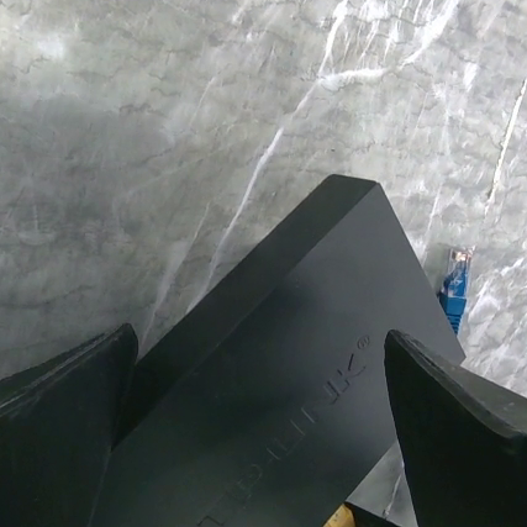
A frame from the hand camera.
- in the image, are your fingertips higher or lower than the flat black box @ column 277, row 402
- Higher.
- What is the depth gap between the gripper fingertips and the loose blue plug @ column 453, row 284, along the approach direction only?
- Around 5.7 cm.
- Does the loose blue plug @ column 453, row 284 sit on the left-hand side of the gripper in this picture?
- No.
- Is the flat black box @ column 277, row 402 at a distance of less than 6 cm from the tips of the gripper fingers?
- Yes.
